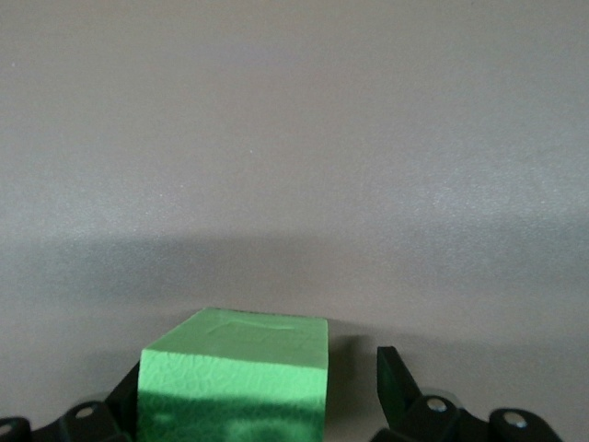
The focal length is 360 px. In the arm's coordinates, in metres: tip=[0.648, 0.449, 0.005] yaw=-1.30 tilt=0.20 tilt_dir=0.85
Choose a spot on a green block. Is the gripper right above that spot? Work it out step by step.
Green block: at (232, 377)
Going straight down, the gripper lands at: (273, 352)
Offset right in the picture ≈ -0.004 m
Offset up in the picture ≈ 0.009 m (as if seen from straight overhead; perspective puts the point's pixel below the landing spot)
Picture right, in the arm's axes = (cos(yaw), sin(yaw)) = (cos(-1.30), sin(-1.30)) = (0.267, -0.964)
Picture up, in the arm's axes = (-sin(yaw), cos(yaw)) = (0.964, 0.267)
Move = offset right × picture right + offset up × picture up = -0.004 × (0.267, -0.964) + 0.009 × (0.964, 0.267) = (0.008, 0.006) m
Target = tip + move = (0.648, 0.449) + (0.008, 0.006) = (0.656, 0.455) m
Length of the move = √(0.008² + 0.006²) = 0.010 m
Lined up (within 0.02 m)? 0.010 < 0.02, so yes
